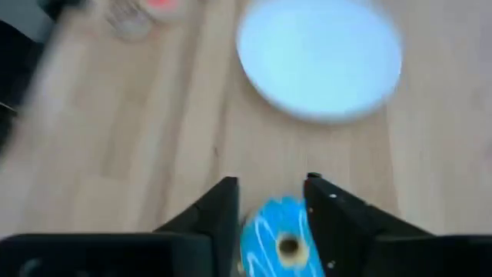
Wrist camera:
Operator: left or right of the jaws: the blue donut located at [280, 240]
Robot: Right.
Operator: How far into the scene is the blue donut located at [280, 240], counting from the camera (cm)? Round it.
Robot: About 20cm.
